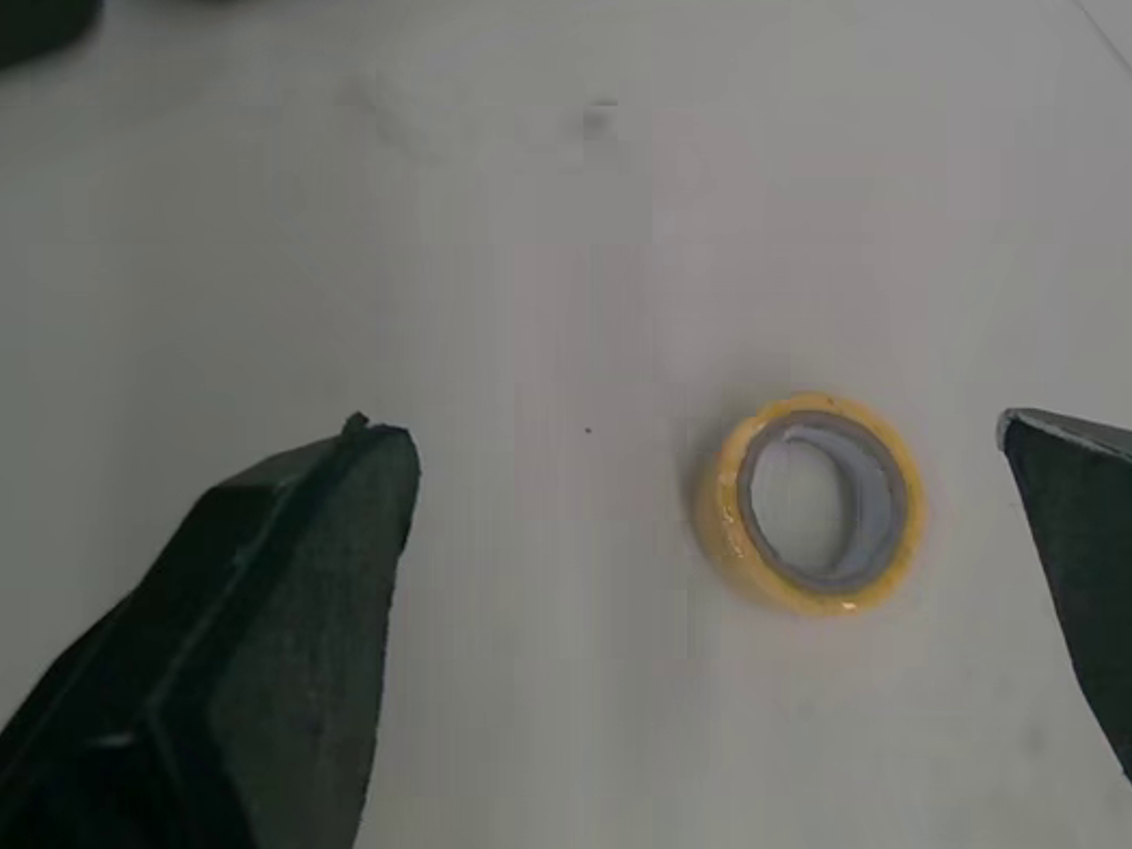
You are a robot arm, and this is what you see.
What width must the gripper clear to close on the yellow tape roll? 5 cm.
Depth reading at the yellow tape roll? 18 cm.
